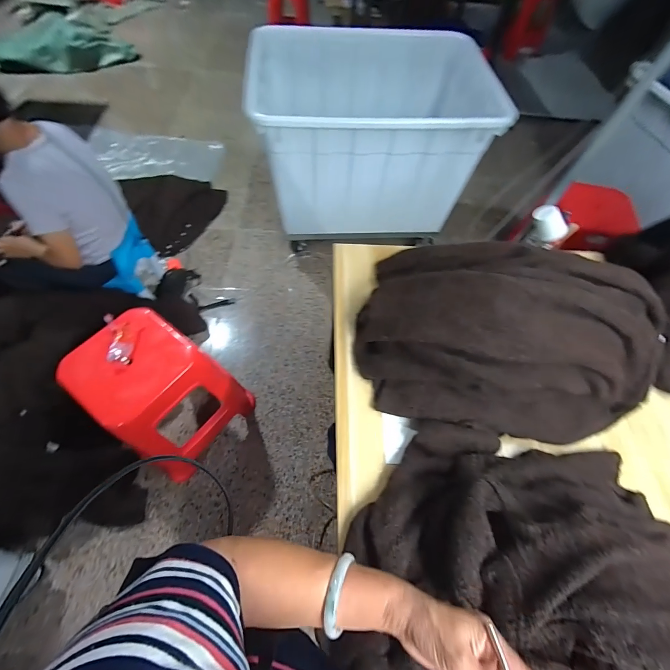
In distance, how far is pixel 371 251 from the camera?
0.868m

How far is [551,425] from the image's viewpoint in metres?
0.618

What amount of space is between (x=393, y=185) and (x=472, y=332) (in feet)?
3.434

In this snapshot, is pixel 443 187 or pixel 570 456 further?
pixel 443 187

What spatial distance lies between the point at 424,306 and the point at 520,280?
0.546ft

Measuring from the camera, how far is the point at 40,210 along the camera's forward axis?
3.193 feet

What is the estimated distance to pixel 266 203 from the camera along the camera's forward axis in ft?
6.669

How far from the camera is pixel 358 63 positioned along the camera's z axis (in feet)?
5.232

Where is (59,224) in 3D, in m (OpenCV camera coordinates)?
(-0.881, -0.354, 1.022)

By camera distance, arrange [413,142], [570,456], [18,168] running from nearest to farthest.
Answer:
[570,456]
[18,168]
[413,142]

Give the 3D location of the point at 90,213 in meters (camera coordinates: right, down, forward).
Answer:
(-0.833, -0.413, 1.090)

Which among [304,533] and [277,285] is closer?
[304,533]

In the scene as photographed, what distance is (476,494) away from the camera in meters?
0.484

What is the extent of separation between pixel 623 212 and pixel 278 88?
64.86 inches

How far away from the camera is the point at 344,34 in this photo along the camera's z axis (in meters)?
1.523

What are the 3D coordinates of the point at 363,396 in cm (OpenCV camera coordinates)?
(6.2, 13.2, 68.8)

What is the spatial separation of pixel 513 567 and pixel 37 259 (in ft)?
5.480

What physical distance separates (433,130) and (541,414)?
1074 mm

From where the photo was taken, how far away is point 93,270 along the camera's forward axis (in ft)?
4.276

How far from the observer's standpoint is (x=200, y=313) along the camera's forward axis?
1.528 m

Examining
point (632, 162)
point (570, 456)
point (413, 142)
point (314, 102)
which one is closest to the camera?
point (570, 456)

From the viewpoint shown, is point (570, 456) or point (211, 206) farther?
point (211, 206)

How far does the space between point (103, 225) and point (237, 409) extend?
2.723 ft
